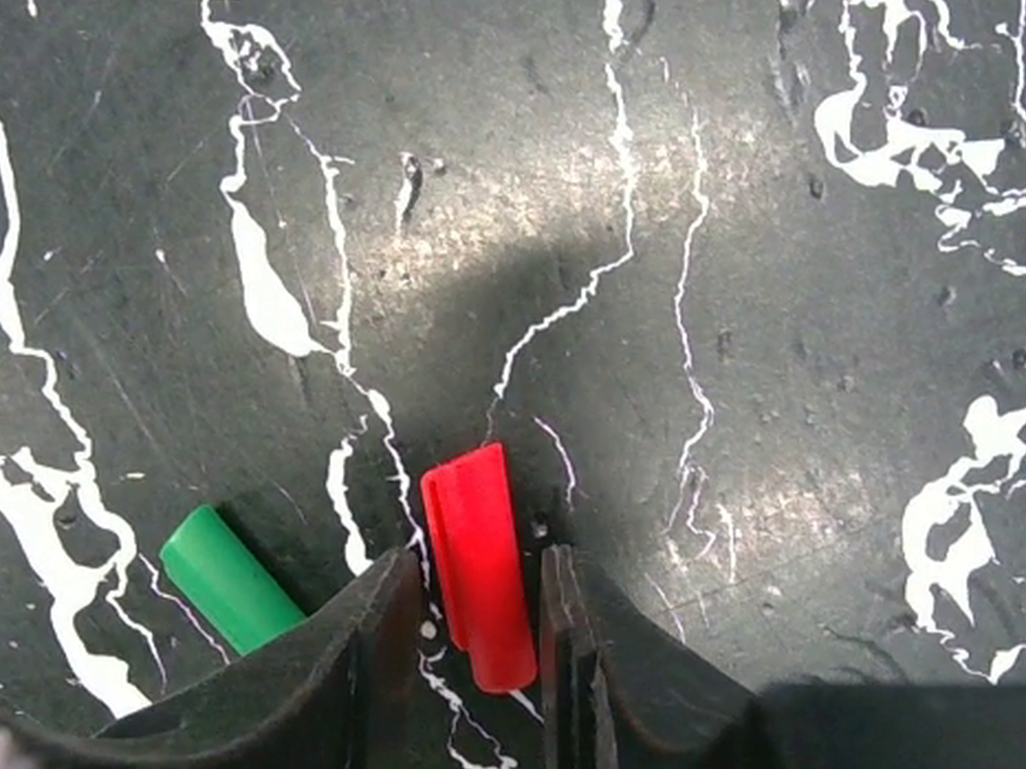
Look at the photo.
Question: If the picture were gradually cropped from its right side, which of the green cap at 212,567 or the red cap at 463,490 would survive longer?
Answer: the green cap

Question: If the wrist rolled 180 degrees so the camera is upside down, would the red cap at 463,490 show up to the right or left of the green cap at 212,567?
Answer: left

